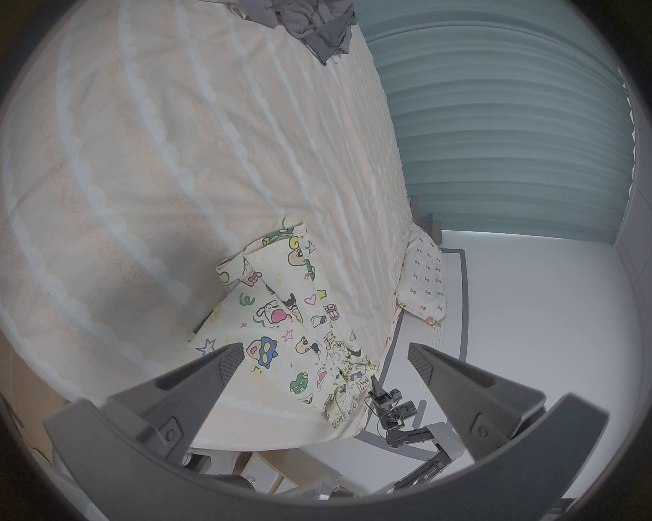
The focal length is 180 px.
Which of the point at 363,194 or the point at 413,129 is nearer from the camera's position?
the point at 363,194

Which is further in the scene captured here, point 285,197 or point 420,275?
point 420,275

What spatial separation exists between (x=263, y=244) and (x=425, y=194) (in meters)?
1.649

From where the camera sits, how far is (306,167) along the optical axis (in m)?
0.273

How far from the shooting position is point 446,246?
1370mm

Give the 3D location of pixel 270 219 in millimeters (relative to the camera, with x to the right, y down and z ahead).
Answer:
(-72, -54, 223)

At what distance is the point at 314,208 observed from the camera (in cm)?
29.8

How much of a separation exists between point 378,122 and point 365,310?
2.499 feet

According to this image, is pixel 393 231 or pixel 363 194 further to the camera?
pixel 393 231

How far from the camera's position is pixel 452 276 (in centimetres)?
113.2

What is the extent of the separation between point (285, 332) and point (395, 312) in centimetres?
90.6

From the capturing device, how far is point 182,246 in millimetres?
139

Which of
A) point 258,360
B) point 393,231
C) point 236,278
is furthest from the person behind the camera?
point 393,231

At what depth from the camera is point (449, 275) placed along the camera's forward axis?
1.147m

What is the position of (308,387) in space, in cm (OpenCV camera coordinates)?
(-3.2, 24.5, 29.3)

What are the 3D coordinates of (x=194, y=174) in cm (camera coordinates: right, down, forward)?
(-13.0, -8.5, 13.8)

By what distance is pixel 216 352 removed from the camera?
7.2 centimetres

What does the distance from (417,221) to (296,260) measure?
1.621m

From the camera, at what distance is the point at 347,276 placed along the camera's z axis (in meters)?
0.415

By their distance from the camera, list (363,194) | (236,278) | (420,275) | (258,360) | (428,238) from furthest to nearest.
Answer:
(428,238) > (420,275) > (363,194) > (258,360) > (236,278)

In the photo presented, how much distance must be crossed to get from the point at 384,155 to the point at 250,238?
0.713 metres

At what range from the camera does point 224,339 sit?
163 millimetres

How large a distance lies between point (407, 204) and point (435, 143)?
1.811ft
